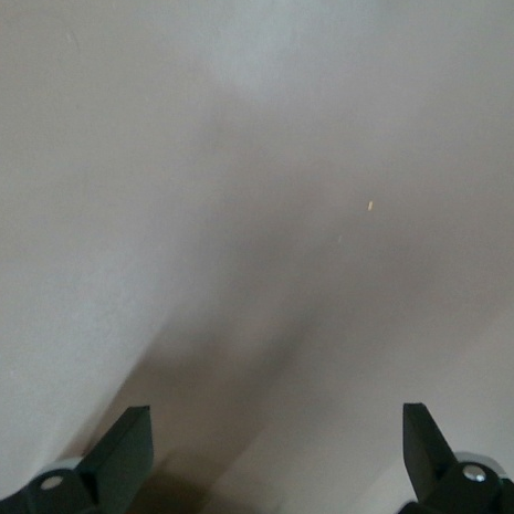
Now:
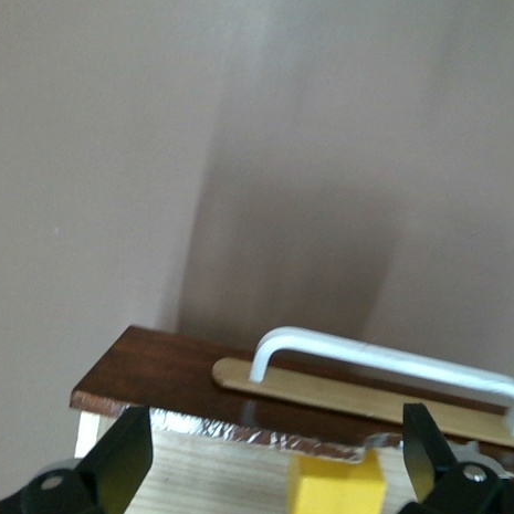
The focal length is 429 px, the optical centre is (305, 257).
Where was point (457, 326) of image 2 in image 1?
[282, 488]
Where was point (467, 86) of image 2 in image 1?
[326, 362]
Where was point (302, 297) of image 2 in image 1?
[180, 451]
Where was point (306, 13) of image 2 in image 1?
[233, 297]
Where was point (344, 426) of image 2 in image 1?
out of view
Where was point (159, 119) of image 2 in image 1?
[111, 329]
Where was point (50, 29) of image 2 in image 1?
[47, 257]
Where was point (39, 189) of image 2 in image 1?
[6, 346]
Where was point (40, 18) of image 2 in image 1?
[42, 249]
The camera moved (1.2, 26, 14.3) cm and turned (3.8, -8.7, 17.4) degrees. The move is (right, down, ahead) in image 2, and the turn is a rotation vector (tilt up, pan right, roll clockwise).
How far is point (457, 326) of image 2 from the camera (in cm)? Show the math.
Same point in image 1: (282, 488)
Lens distortion: small
With the camera's turn undone = (282, 488) rotated by (-3.8, 8.7, -17.4) degrees = (425, 516)
Shift in y = 516 - 326 = 190 px
Pixels from centre = 516 - 257 = 259 px
Depth = (focal length · move down - pixels from centre · move ahead) / shift = (429 · 26 - 259 · 14.3) / 190 = (11154 - 3703.7) / 190 = 7450.3 / 190 = 39.2 cm
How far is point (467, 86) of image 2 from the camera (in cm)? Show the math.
Same point in image 1: (326, 362)
Lens distortion: small
With the camera's turn undone = (326, 362) rotated by (-3.8, 8.7, -17.4) degrees = (429, 374)
Shift in y = 374 - 86 = 288 px
Pixels from centre = 374 - 257 = 117 px
Depth = (focal length · move down - pixels from centre · move ahead) / shift = (429 · 26 - 117 · 14.3) / 288 = (11154 - 1673.1) / 288 = 9480.9 / 288 = 32.9 cm
